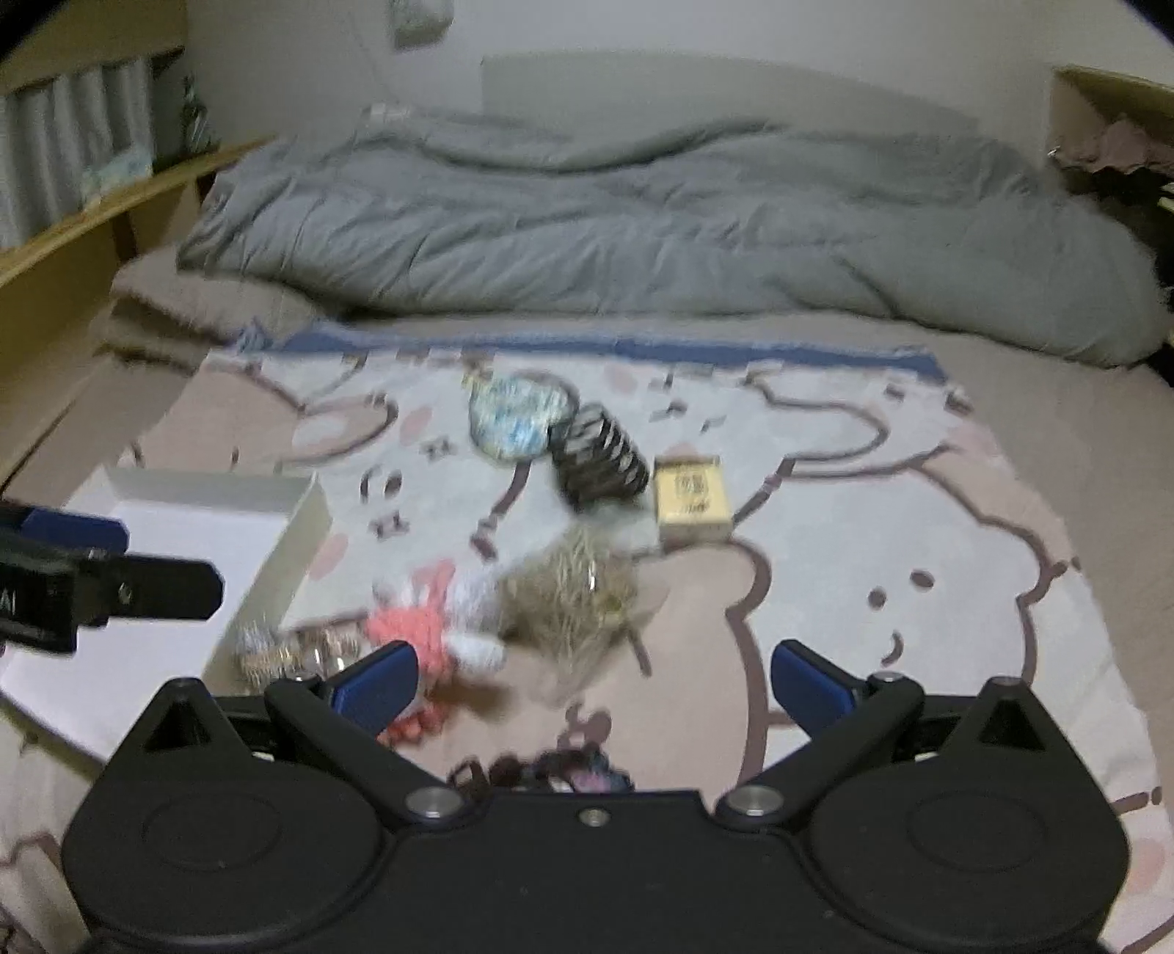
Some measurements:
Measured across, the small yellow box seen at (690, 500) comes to 5.4cm.
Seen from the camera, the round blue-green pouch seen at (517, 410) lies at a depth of 46.6cm.
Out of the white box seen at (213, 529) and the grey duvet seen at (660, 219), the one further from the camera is the grey duvet.
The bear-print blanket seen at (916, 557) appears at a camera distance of 35.8cm.
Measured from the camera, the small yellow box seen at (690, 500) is 39.0cm away.
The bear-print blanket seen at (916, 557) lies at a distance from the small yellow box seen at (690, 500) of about 17.9cm.
